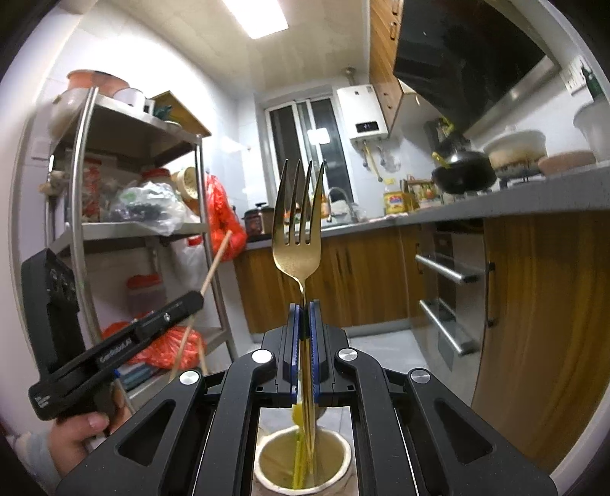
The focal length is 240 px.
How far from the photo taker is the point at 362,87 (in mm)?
1710

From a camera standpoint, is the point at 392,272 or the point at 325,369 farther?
the point at 392,272

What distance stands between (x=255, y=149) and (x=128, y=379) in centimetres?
206.3

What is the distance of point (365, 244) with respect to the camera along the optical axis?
1.489 metres

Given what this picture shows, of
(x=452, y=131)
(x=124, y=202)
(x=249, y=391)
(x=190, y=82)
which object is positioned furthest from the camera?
(x=190, y=82)

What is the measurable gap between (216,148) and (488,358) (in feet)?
6.629

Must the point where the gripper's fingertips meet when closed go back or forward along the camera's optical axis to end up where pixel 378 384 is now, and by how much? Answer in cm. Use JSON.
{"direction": "back", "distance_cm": 6.7}

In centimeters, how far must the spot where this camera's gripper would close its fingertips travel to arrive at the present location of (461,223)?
60.1

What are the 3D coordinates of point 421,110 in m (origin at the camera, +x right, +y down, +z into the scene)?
(0.799, -0.987, 1.267)

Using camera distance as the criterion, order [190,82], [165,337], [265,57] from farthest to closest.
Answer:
[265,57], [190,82], [165,337]

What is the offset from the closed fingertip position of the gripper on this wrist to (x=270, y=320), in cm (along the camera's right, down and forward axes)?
(-26.6, 46.5, 155.1)

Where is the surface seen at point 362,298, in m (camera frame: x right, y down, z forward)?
(0.376, 0.311, 1.527)

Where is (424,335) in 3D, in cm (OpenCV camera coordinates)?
(61.7, 43.7, 106.6)

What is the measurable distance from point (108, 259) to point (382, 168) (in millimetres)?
2046

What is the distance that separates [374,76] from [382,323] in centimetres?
198.5

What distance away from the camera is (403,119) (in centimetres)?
144.7

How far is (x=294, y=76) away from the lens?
6.246 feet

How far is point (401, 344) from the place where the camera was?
131.8 cm

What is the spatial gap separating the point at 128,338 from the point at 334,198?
2.067 m

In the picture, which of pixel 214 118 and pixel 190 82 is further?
pixel 214 118

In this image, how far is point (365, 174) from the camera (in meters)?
1.960

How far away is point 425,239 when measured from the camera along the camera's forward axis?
89.7 centimetres

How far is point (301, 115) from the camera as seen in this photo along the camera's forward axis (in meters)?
2.158

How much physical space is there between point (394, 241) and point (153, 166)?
1457mm

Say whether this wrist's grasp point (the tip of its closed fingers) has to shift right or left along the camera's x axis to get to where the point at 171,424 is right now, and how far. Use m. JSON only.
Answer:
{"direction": "left", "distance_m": 0.038}

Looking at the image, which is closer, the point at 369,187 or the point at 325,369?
the point at 325,369

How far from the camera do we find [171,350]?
1.886ft
